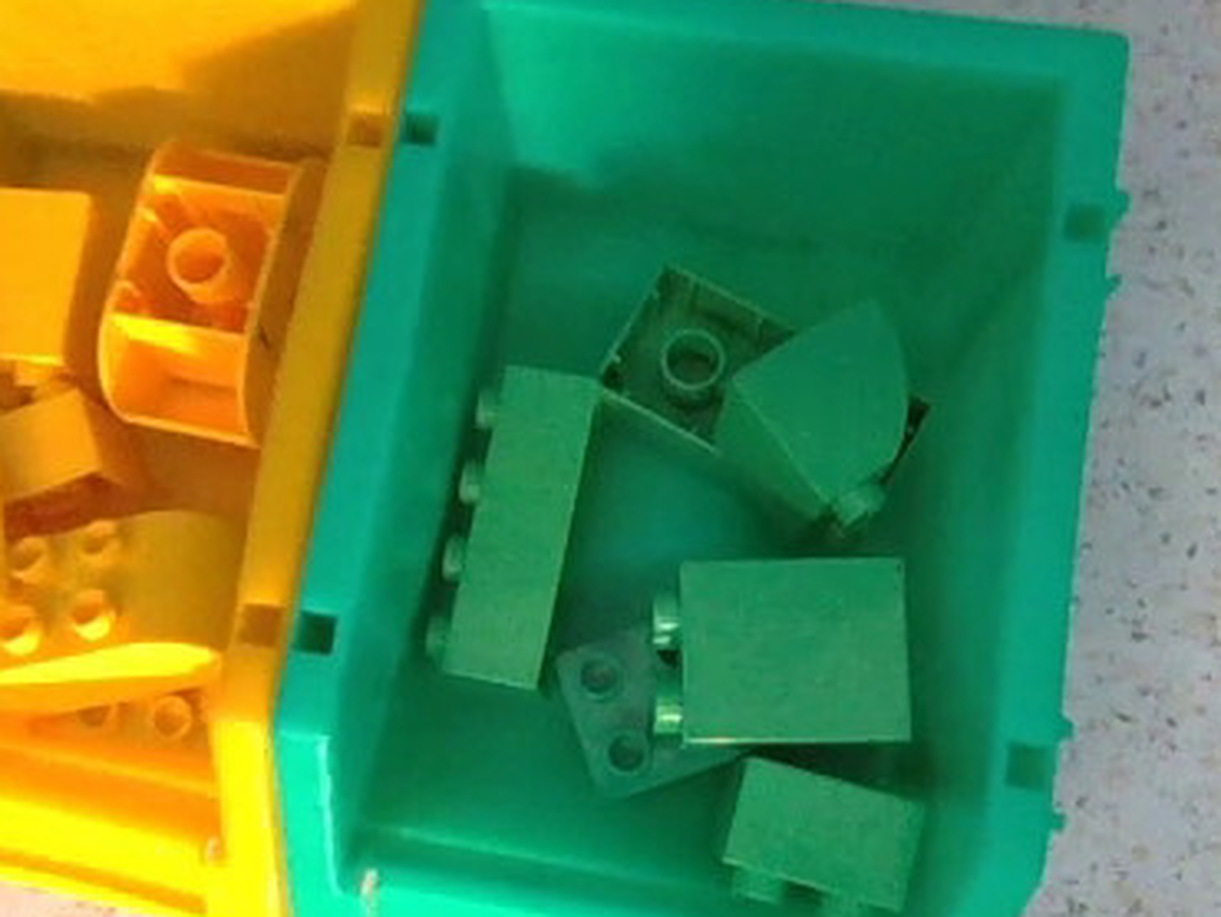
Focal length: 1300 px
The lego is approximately 4 centimeters in width.
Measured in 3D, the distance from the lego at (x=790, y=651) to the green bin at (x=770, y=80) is 10 centimeters.
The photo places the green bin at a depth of 23 centimeters.
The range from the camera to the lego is 22 centimeters.
